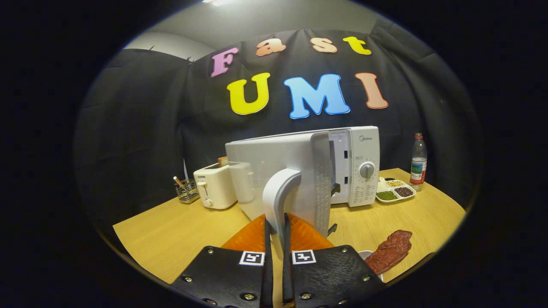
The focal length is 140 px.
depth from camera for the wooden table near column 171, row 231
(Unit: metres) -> It's about 0.28m away.
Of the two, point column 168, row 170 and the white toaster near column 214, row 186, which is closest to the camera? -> It looks like the white toaster near column 214, row 186 is nearer.
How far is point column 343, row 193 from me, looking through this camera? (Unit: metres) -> Depth: 0.32m.
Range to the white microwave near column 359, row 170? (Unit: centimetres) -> Roughly 28cm.
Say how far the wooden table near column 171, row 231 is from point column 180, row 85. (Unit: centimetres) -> I get 122cm.
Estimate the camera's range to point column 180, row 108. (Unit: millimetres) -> 845mm from the camera.
